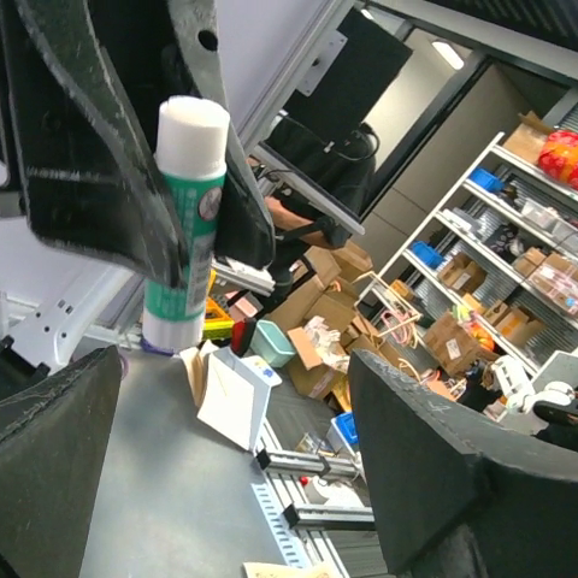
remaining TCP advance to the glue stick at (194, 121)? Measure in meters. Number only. 0.031
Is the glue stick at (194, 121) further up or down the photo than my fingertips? Up.
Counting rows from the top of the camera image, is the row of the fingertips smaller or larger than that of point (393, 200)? Larger.
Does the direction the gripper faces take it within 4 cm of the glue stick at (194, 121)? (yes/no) No.
